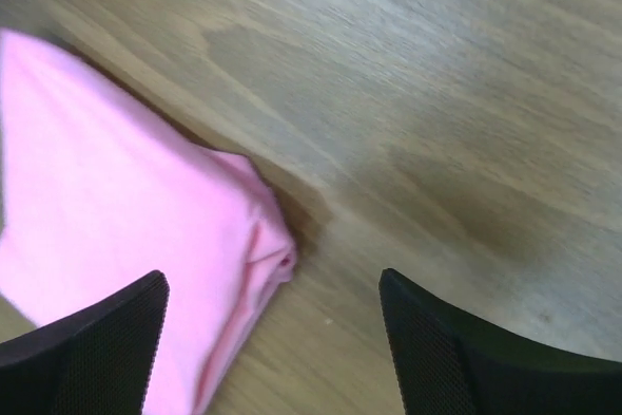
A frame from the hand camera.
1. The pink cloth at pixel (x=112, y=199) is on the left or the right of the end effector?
left
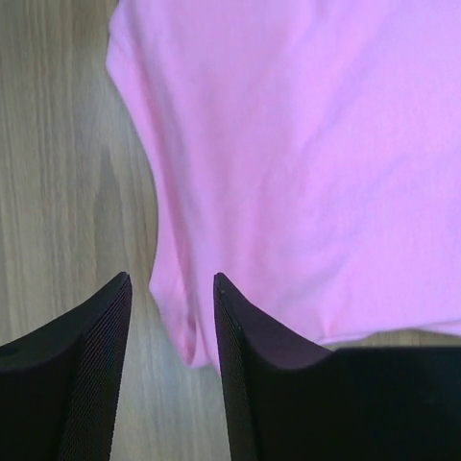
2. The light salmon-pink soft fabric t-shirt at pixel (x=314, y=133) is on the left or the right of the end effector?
right
